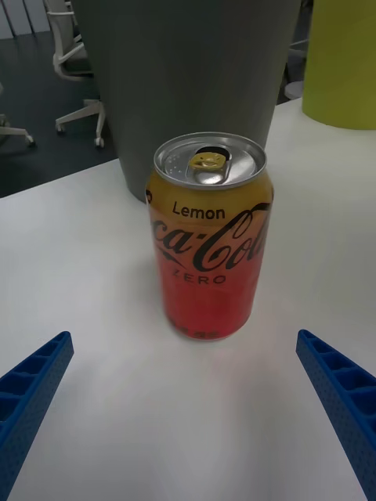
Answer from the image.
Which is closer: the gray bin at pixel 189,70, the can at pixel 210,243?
the can
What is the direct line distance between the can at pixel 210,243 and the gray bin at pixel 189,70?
about 0.146 m
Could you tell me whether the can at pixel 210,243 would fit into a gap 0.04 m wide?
no
